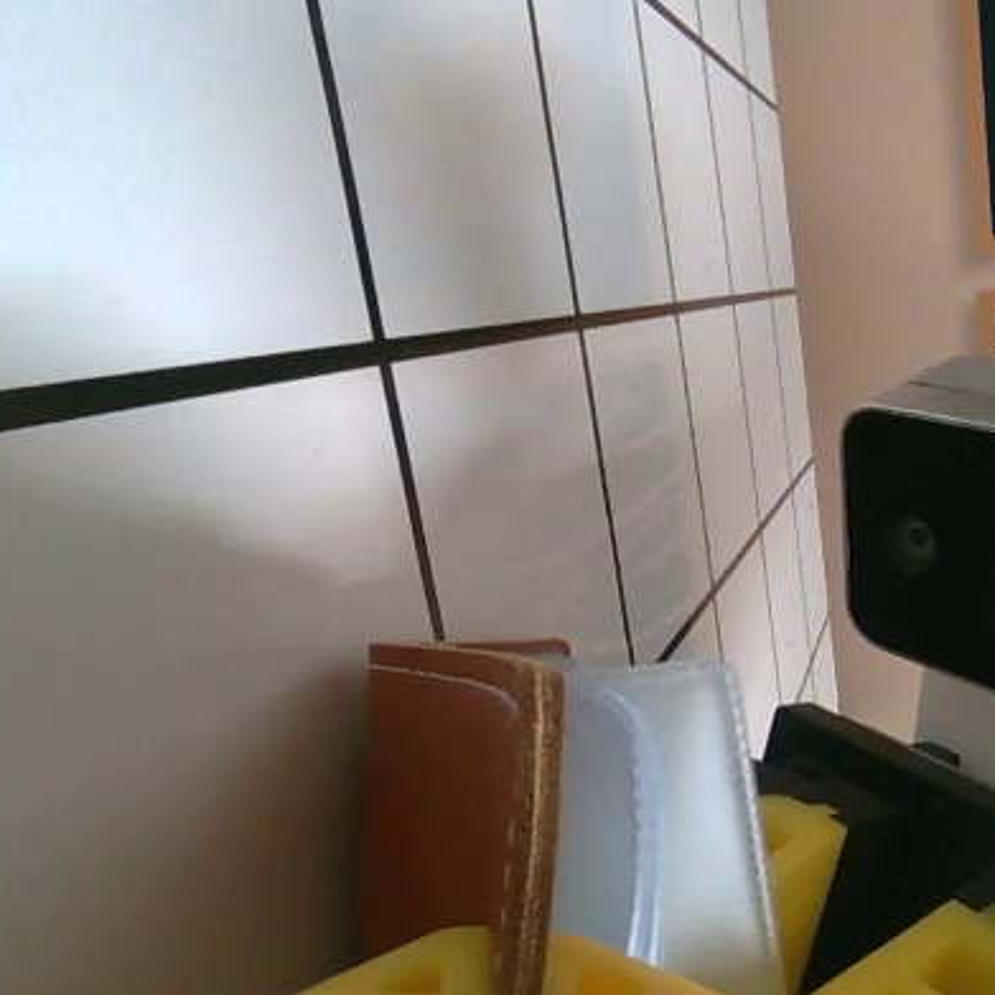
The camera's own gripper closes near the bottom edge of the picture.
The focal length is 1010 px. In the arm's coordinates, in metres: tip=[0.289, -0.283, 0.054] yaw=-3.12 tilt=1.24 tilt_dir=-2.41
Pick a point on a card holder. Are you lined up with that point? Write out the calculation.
Card holder: at (449, 800)
Going straight down, the gripper lands at: (141, 955)
Offset right in the image ≈ 0.015 m
Offset up in the image ≈ 0.018 m
Image right, in the arm's axes = (cos(yaw), sin(yaw)) = (cos(-3.12), sin(-3.12)) = (-1.000, -0.022)
Image up, in the arm's axes = (-sin(yaw), cos(yaw)) = (0.022, -1.000)
Move = offset right * image right + offset up * image up = 0.015 * (-1.000, -0.022) + 0.018 * (0.022, -1.000) = (-0.015, -0.018) m
Target = tip + move = (0.289, -0.283) + (-0.015, -0.018) = (0.274, -0.301) m
Length of the move = sqrt((-0.015)^2 + (-0.018)^2) = 0.023 m
Lined up (within 0.02 m)? 0.023 >= 0.02, so no
